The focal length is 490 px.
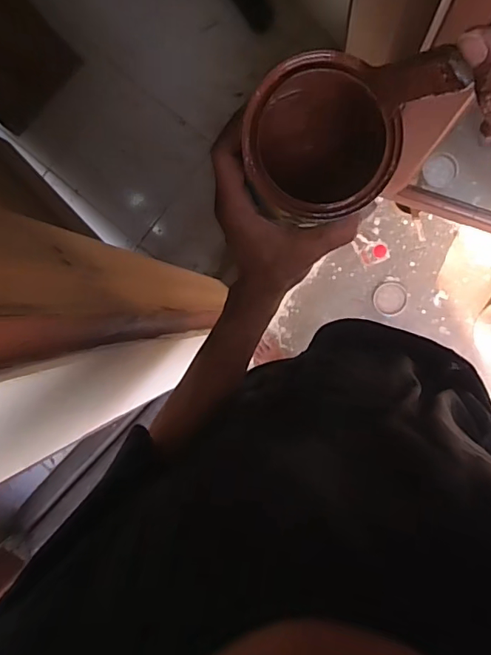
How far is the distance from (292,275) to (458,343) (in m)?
1.12

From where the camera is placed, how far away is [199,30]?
5.163 feet

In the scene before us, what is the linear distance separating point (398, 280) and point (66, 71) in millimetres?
1264

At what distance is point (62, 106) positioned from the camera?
1641 millimetres

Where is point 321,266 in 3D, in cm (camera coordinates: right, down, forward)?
(21.4, -17.3, 138.5)

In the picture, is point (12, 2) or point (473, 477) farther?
point (12, 2)

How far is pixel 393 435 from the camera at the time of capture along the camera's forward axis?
0.35m

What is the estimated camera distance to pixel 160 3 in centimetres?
159.1

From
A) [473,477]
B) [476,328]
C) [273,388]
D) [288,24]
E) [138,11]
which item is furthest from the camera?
[138,11]

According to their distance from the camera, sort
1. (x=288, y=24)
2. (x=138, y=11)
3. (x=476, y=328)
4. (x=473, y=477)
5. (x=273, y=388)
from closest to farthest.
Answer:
1. (x=473, y=477)
2. (x=273, y=388)
3. (x=476, y=328)
4. (x=288, y=24)
5. (x=138, y=11)

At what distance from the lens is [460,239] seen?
51.70 inches

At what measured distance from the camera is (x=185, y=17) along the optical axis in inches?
62.28

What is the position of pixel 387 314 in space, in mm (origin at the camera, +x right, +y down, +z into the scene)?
(397, -37, 1372)

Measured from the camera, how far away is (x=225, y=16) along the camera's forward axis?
5.036 ft

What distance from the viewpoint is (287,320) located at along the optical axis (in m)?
1.39

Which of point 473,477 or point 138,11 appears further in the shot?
point 138,11

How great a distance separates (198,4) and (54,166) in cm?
68.7

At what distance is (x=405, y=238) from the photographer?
1.34 metres

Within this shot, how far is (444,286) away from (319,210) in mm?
1122

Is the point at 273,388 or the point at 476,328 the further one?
the point at 476,328

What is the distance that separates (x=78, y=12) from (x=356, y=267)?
125.4cm

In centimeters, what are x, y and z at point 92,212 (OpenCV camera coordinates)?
(-49.8, -37.4, 161.5)

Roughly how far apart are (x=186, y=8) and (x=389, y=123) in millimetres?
1551
